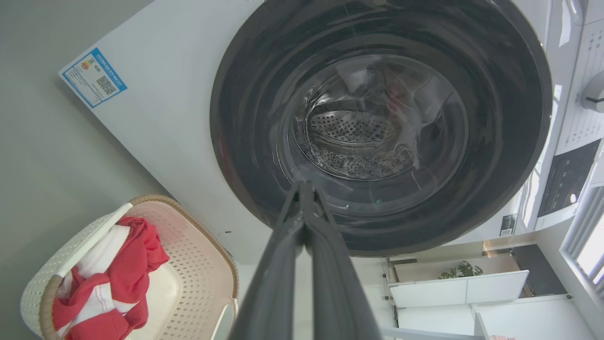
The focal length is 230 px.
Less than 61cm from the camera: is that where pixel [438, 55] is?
Yep.
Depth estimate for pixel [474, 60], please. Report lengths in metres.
0.263
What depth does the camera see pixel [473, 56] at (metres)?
0.261
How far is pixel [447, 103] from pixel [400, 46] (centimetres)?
10.9
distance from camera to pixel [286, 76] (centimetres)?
31.1
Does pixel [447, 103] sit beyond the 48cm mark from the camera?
Nope.
